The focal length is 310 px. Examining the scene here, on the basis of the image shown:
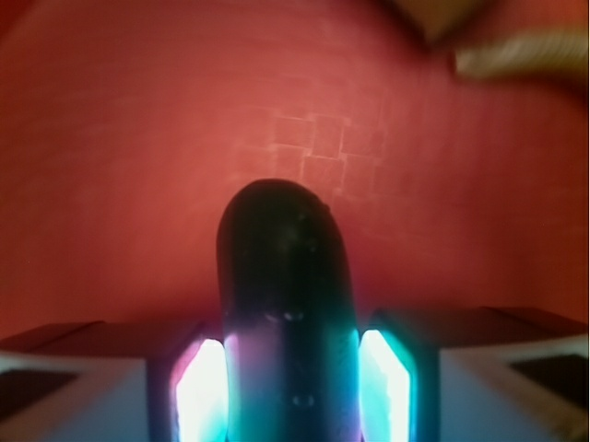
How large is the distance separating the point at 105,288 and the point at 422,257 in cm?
9.4

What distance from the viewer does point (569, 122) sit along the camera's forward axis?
8.1 centimetres

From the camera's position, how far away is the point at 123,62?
0.285 feet

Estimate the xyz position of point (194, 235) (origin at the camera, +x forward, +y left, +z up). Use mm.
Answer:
(88, 25, -3)

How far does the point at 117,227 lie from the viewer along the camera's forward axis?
89 mm

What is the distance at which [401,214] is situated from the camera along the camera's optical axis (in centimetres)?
8.5

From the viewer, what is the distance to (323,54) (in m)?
0.084

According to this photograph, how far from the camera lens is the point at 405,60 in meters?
0.083

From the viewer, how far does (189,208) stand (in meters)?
0.088

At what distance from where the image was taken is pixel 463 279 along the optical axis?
3.34 inches

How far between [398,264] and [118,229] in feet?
0.270

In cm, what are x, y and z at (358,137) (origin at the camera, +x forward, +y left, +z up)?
(8.5, -2.2, 2.5)

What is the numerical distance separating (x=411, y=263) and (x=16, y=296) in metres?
0.126

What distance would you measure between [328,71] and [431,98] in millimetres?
30

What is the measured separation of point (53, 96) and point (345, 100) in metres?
0.089

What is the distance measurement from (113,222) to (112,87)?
4.1 centimetres

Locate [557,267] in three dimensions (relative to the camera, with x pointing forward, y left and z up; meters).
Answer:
(0.083, -0.082, -0.013)

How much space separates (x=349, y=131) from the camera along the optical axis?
0.085m
